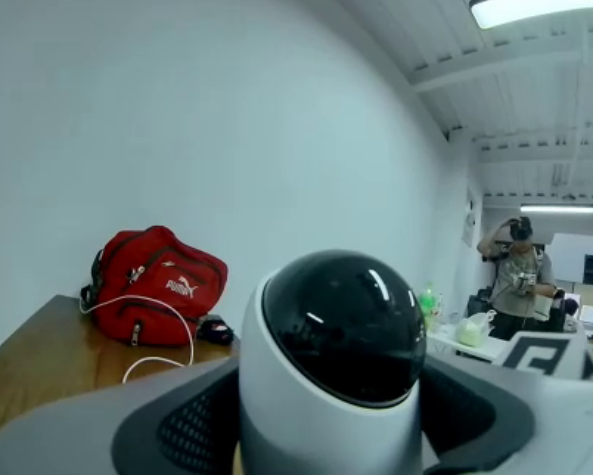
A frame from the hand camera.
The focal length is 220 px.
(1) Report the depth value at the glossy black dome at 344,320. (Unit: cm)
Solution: 8.3
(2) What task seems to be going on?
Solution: Unclear; possibly handling a rounded white object
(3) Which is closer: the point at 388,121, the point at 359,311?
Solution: point at 359,311
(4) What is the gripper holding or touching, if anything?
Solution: It seems to be holding a rounded white object with a shiny black top between its dark fingers.
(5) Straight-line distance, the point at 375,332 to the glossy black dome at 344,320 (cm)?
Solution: 1.4
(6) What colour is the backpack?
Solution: The backpack is red.
